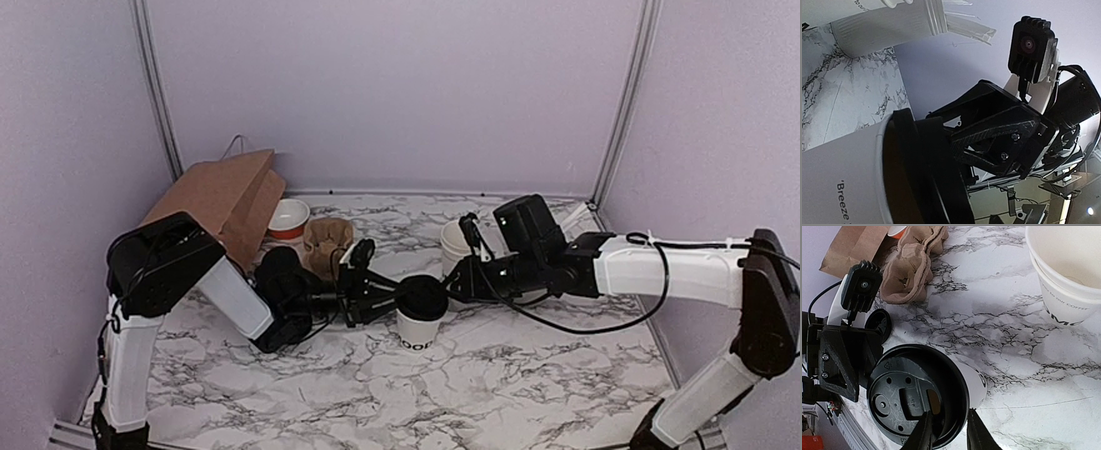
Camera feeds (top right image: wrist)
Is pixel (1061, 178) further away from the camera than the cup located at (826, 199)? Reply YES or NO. YES
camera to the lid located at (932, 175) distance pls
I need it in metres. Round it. The lid located at (932, 175) sits about 0.08 m away.
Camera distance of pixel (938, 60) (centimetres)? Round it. 63 cm, roughly.
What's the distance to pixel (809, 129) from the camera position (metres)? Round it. 0.17 m.
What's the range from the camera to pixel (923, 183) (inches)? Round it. Roughly 3 in.
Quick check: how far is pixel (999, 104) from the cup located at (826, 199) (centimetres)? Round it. 16 cm
